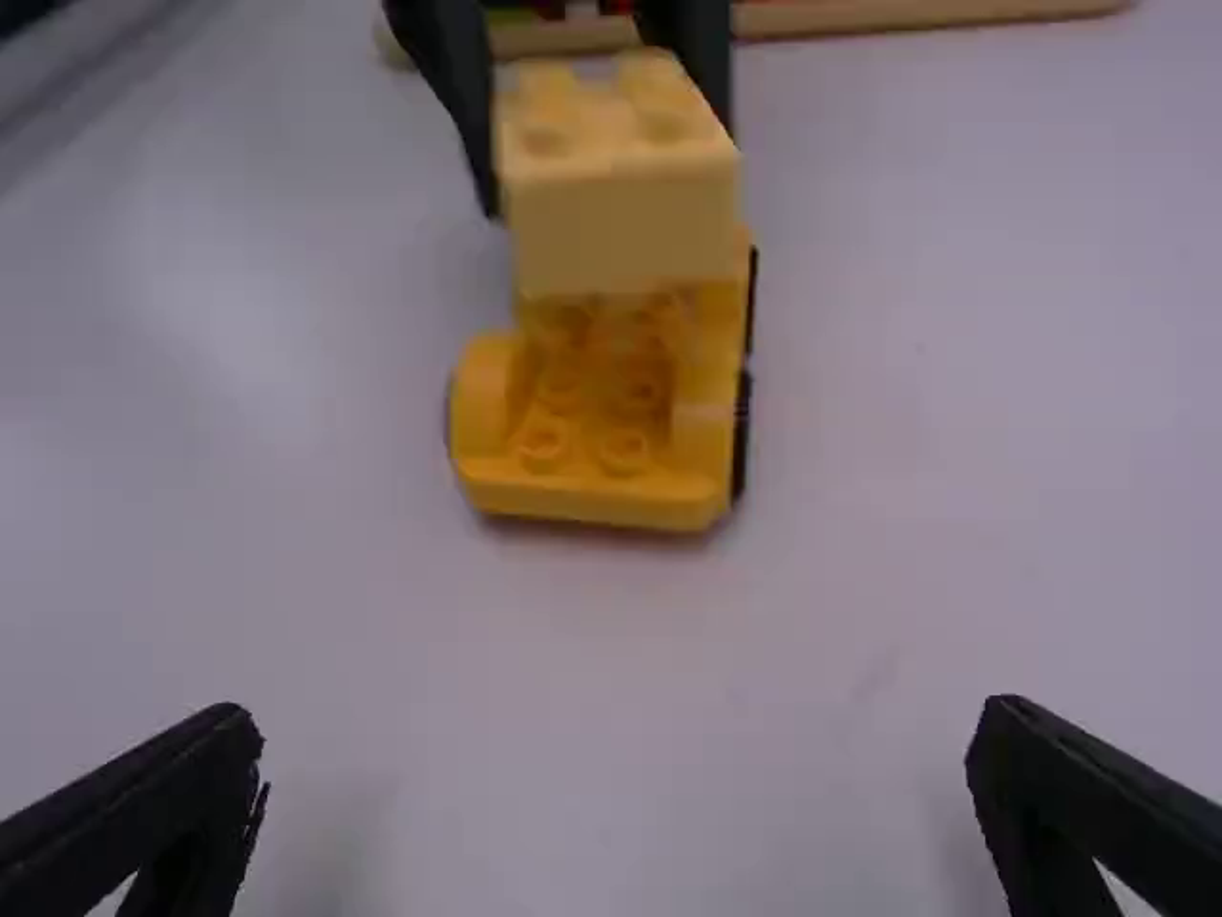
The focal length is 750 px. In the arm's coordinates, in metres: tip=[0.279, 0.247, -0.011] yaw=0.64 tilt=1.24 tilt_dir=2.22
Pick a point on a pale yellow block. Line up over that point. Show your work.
Pale yellow block: pixel (617, 170)
Going straight down, the gripper lands at: (628, 828)
Gap right in the picture ≈ 0.003 m
Gap up in the picture ≈ 0.053 m
Picture right, in the arm's axes = (cos(yaw), sin(yaw)) = (cos(0.64), sin(0.64)) = (0.802, 0.597)
Picture up, in the arm's axes = (-sin(yaw), cos(yaw)) = (-0.597, 0.802)
Move = gap right * picture right + gap up * picture up = 0.003 * (0.802, 0.597) + 0.053 * (-0.597, 0.802) = (-0.029, 0.044) m
Goal = tip + move = (0.279, 0.247) + (-0.029, 0.044) = (0.250, 0.291) m
Length of the move = sqrt((-0.029)^2 + 0.044^2) = 0.053 m
Lined up already (within 0.02 m)? 0.053 >= 0.02, so no
